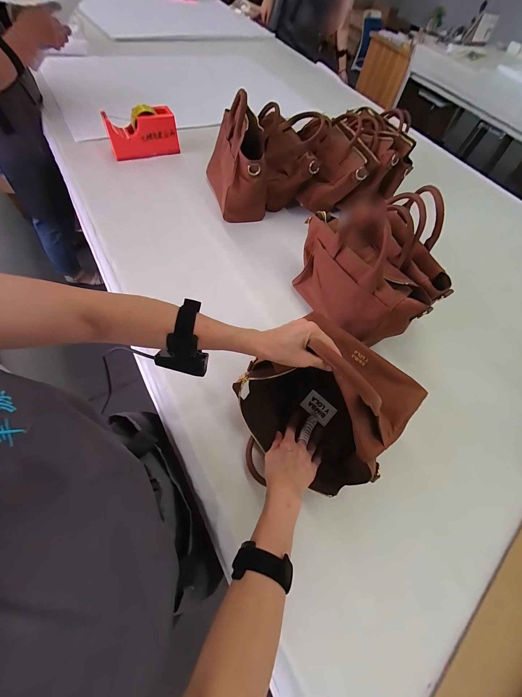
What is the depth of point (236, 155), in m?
0.664
